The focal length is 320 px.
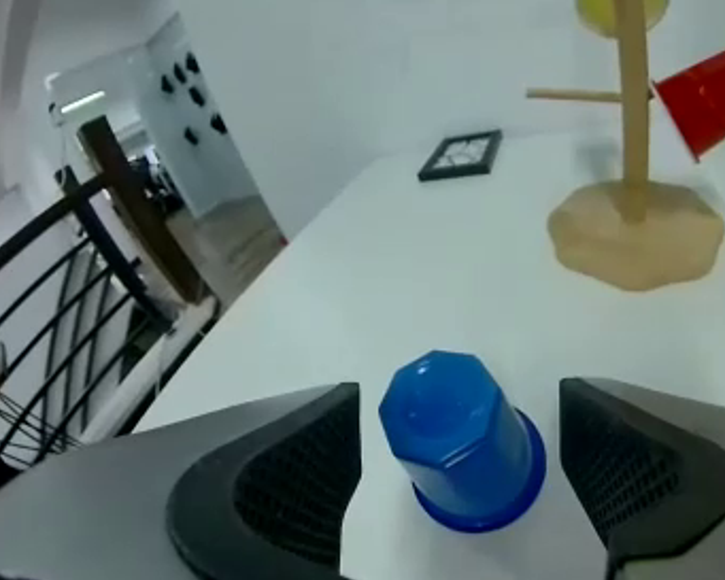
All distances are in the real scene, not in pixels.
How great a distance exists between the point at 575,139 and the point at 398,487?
49.7 cm

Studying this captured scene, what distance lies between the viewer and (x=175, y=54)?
3029 mm

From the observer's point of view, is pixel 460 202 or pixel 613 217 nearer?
pixel 613 217

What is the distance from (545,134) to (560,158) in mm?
111

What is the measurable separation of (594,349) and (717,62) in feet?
0.720

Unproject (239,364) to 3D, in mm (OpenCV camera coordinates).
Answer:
(-119, 72, 320)

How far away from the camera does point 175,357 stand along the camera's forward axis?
1788mm

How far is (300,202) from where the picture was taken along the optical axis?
865 mm

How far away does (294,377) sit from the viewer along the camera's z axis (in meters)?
0.276

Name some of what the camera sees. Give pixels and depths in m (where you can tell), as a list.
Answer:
- red cup (715, 96): 0.101 m
- blue cup (462, 440)

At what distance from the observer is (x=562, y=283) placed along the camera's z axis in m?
0.220

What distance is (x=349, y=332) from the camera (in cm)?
28.9

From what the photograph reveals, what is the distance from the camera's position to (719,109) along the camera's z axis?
0.102 m

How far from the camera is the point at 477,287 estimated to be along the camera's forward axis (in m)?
0.260

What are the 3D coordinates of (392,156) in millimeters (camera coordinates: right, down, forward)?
(52, -271, 619)

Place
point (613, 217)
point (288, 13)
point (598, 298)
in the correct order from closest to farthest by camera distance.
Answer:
point (598, 298), point (613, 217), point (288, 13)

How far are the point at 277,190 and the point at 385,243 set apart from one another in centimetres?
60.7

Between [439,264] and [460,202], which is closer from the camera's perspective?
[439,264]
